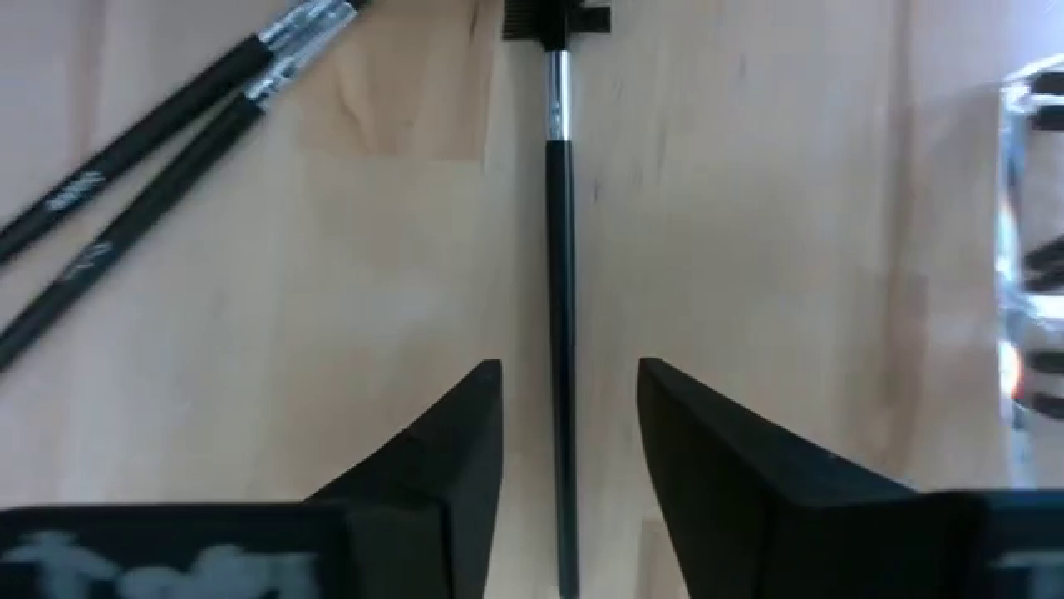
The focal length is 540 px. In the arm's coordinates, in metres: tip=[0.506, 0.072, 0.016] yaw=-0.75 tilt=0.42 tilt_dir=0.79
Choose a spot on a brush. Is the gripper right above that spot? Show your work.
Brush: pixel (537, 24)
Going straight down, the gripper lands at: (573, 381)
Offset right in the image: about -0.008 m
Offset up in the image: about 0.082 m
Image right, in the arm's axes = (cos(yaw), sin(yaw)) = (cos(-0.75), sin(-0.75)) = (0.732, -0.682)
Image up, in the arm's axes = (-sin(yaw), cos(yaw)) = (0.682, 0.732)
Move = offset right * image right + offset up * image up = -0.008 * (0.732, -0.682) + 0.082 * (0.682, 0.732) = (0.050, 0.065) m
Goal = tip + move = (0.506, 0.072) + (0.050, 0.065) = (0.556, 0.137) m
Distance to move = sqrt(0.050^2 + 0.065^2) = 0.082 m
Lined up (within 0.02 m)? 0.082 >= 0.02, so no
